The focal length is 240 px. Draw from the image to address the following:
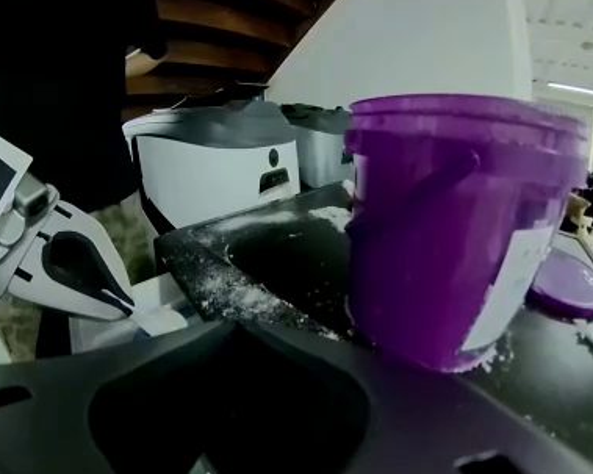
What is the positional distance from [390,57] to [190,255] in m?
1.52

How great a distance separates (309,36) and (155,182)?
155.3cm

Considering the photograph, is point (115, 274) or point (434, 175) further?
point (115, 274)

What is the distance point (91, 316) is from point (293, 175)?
2.381ft

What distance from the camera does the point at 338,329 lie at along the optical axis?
0.642ft

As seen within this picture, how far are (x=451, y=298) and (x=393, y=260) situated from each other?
0.133ft

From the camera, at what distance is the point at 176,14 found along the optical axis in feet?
2.52

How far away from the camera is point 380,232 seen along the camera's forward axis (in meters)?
0.15

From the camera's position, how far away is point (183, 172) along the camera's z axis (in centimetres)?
50.3

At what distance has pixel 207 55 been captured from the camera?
1167mm

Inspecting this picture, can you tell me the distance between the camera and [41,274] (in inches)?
4.37

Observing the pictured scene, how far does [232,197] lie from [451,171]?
1.727 ft

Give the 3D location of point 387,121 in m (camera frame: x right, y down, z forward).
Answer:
(0.051, -0.060, 0.118)

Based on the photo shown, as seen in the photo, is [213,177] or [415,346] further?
[213,177]

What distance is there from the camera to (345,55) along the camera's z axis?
1268mm

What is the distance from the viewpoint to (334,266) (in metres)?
0.28

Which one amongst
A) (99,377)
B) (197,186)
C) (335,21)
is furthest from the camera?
(335,21)

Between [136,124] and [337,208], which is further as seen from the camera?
[136,124]

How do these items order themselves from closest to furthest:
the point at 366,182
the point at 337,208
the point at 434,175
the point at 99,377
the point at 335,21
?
the point at 99,377, the point at 434,175, the point at 366,182, the point at 337,208, the point at 335,21

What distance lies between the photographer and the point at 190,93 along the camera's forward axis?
137.9 centimetres

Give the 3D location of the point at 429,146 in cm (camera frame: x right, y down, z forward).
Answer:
(6.5, -4.1, 10.5)

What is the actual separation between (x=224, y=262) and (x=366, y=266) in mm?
166

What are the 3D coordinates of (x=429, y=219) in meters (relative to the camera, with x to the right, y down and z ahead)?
(0.070, -0.008, 0.122)
